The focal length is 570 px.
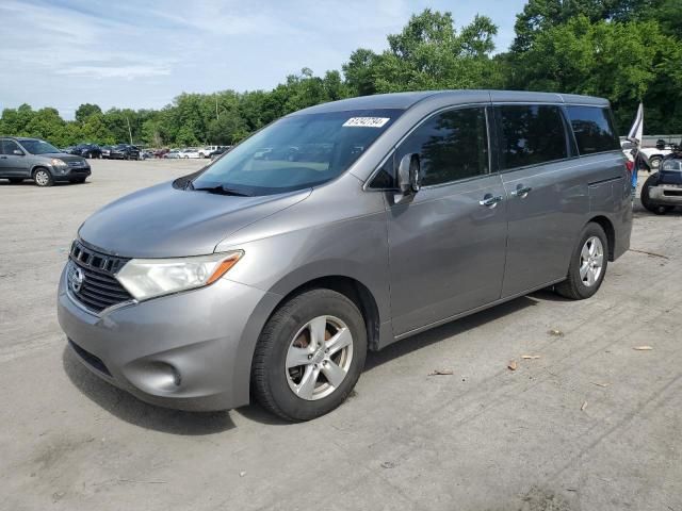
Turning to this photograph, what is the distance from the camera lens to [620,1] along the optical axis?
6656 centimetres

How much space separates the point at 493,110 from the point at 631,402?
2.25 meters

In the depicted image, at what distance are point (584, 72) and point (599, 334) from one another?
4797 cm

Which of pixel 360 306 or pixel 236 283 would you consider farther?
pixel 360 306

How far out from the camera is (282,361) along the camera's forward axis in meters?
3.03

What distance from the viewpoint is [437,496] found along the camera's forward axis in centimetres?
258

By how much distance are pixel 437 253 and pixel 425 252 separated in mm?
114

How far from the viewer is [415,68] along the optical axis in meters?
62.0

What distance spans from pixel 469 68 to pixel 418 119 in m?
61.6

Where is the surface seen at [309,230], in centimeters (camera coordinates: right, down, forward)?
(-17, -14, 309)

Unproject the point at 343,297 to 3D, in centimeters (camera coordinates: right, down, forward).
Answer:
(2, 24, 328)

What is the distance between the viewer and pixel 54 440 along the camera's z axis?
3.11 meters

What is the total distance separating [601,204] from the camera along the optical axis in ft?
17.2

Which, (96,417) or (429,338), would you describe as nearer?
(96,417)

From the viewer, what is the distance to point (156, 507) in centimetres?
254

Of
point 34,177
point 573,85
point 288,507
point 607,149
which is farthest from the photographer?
point 573,85

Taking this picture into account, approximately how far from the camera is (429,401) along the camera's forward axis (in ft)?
11.4

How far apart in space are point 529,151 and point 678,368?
1.92 metres

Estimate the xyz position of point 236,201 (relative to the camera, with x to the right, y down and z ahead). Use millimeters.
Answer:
(-611, -313, 3299)

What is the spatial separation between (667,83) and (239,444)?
173 feet

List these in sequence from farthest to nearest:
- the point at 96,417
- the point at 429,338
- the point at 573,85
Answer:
the point at 573,85 → the point at 429,338 → the point at 96,417

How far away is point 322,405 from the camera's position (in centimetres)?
326

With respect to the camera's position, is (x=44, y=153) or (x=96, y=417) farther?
(x=44, y=153)
